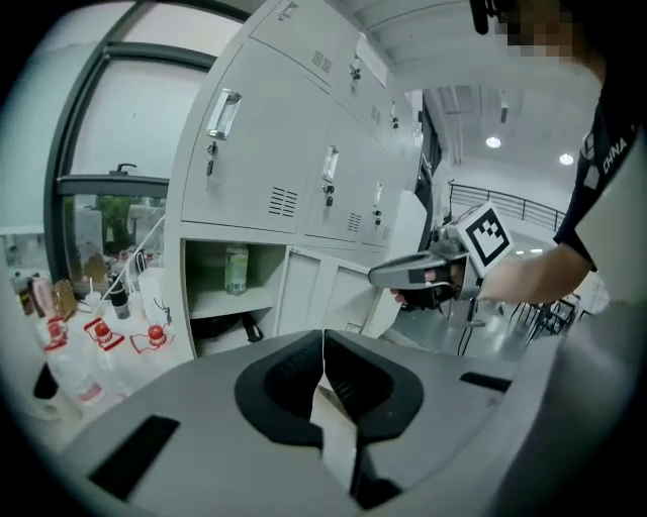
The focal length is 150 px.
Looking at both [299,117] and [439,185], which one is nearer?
[299,117]

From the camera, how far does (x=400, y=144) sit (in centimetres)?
66.2

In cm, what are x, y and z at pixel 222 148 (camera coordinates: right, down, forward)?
(-19.7, -21.1, 23.3)

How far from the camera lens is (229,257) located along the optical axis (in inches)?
17.21

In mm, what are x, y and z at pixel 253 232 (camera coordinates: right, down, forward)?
(-162, -54, 333)

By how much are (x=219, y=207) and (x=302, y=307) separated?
0.334 meters

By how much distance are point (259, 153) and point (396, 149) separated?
70.0 cm

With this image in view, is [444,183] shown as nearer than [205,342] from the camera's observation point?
No

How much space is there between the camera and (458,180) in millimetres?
4537

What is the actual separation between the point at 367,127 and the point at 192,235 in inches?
25.74

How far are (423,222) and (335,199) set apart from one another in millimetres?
966

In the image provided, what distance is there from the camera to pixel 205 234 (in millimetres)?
265

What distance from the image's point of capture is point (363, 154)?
494 millimetres

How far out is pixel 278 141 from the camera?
0.300 m

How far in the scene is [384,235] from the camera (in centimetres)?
77.2

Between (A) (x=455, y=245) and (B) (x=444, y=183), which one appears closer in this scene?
(A) (x=455, y=245)

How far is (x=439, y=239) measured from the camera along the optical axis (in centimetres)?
19.3

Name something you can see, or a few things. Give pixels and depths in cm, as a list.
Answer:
- green bottle [236, 268]: 44.9 cm
